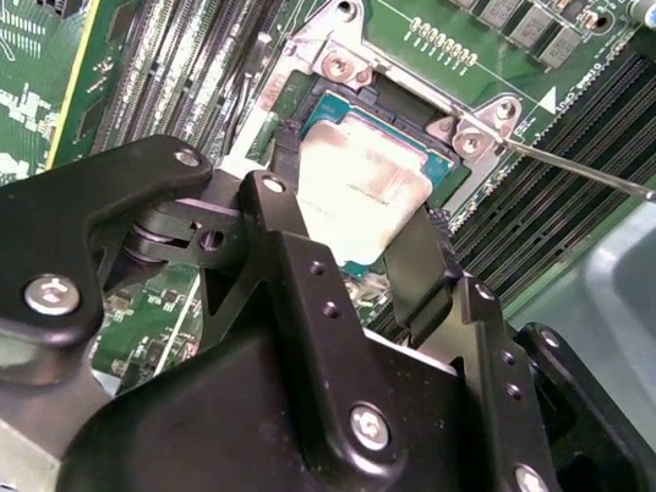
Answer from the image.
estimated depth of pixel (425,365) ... 9 centimeters
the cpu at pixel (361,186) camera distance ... 15 centimeters
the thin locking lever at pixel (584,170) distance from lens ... 12 centimeters
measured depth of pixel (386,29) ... 13 centimeters
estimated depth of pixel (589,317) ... 17 centimeters
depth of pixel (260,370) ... 7 centimeters
